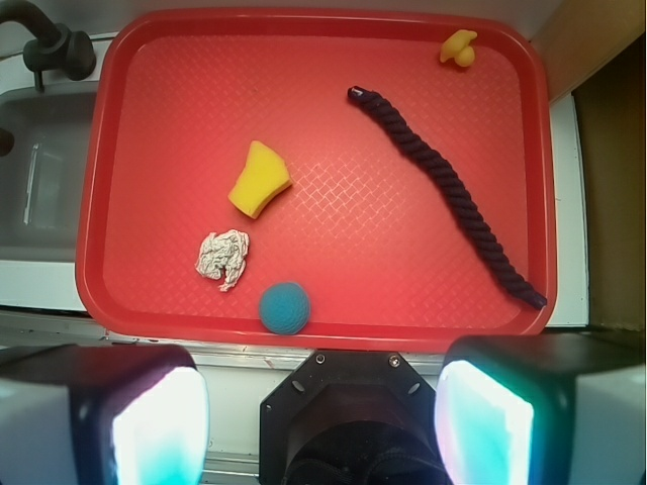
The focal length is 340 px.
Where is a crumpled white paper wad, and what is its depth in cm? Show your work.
Location: (222, 258)
Edges: (217, 280), (229, 231)
Size in pixels = sqrt((229 - 217)^2 + (280 - 231)^2) = 50 px
Real size: about 4.4 cm
Distance = focal length * real size / size in pixels = 340 * 4.4 / 50 = 29.9 cm
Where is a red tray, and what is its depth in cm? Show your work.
Location: (162, 121)
Edges: (87, 170), (551, 188)
Size in pixels = sqrt((551 - 87)^2 + (188 - 170)^2) = 464 px
Real size: about 42.1 cm
Distance = focal length * real size / size in pixels = 340 * 42.1 / 464 = 30.8 cm
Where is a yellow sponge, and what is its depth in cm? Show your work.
Location: (259, 180)
Edges: (231, 203), (278, 156)
Size in pixels = sqrt((278 - 231)^2 + (203 - 156)^2) = 66 px
Real size: about 5.5 cm
Distance = focal length * real size / size in pixels = 340 * 5.5 / 66 = 28.3 cm
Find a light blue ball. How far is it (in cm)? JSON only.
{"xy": [284, 307], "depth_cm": 26.8}
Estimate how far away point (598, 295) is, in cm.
27.2
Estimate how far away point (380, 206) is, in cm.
29.5
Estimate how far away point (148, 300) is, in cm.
29.9
